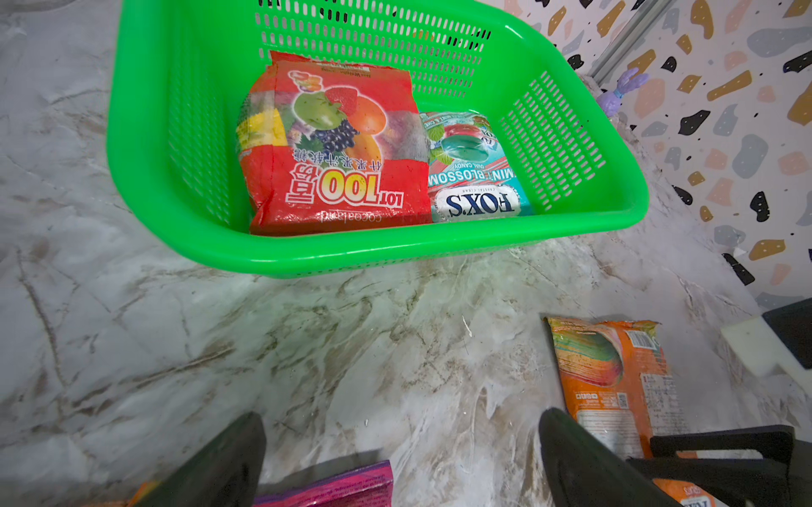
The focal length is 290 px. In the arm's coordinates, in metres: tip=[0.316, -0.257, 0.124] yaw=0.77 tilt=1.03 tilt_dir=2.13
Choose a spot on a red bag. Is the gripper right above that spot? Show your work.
Red bag: at (334, 141)
Spot straight below the gripper: (346, 432)
Error right in the image ≈ -0.036 m
Error up in the image ≈ 0.167 m
Image right, in the arm's axes = (cos(yaw), sin(yaw)) = (cos(0.77), sin(0.77)) = (0.718, 0.696)
Image up, in the arm's axes = (-sin(yaw), cos(yaw)) = (-0.696, 0.718)
Move = error right × image right + error up × image up = -0.036 × (0.718, 0.696) + 0.167 × (-0.696, 0.718) = (-0.142, 0.095) m
Goal = tip + move = (0.316, -0.257) + (-0.142, 0.095) = (0.174, -0.162) m
Length of the move = √((-0.142)² + 0.095²) = 0.171 m
Lined up (within 0.02 m)? 0.171 ≥ 0.02, so no
